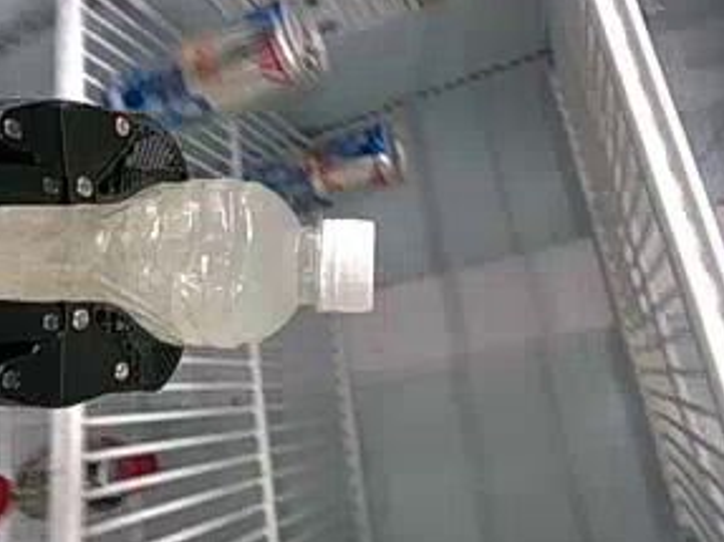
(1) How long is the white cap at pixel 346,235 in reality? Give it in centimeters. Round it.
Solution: 3cm
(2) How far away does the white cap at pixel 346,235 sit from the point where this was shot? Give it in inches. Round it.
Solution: 6in
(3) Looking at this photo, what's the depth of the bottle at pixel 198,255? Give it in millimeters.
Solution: 147mm
